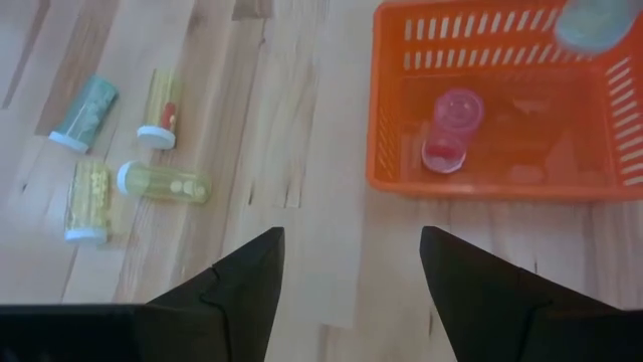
What move do the gripper fingers need, in their own frame, to reach the orange basket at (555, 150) (metres)? Positive means right and up and forward.
[0.132, 0.004, 0.098]

State the lateral offset of the pink bottle with respect to the gripper tips. Answer in metres. Count right as positive.
0.054

How far past the fingertips, in the pointing direction, is the pink bottle (metres)?
0.061

